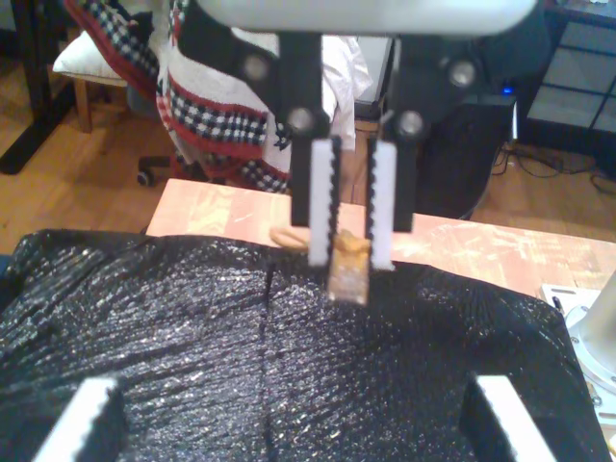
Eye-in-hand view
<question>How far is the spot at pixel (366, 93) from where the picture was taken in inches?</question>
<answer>The spot at pixel (366, 93) sits about 86.9 inches away.</answer>
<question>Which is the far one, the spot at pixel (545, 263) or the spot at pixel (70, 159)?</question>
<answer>I'd go with the spot at pixel (70, 159).</answer>
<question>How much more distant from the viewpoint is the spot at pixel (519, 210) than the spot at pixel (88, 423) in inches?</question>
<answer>by 75.5 inches</answer>
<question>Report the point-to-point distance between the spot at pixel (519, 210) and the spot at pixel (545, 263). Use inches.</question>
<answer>Looks like 54.0 inches.</answer>
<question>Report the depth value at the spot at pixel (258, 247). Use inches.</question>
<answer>It's roughly 22.1 inches from the lens.</answer>
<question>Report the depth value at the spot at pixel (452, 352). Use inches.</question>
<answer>19.8 inches or so.</answer>
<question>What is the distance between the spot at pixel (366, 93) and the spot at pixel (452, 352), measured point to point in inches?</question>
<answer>I'd say 71.6 inches.</answer>
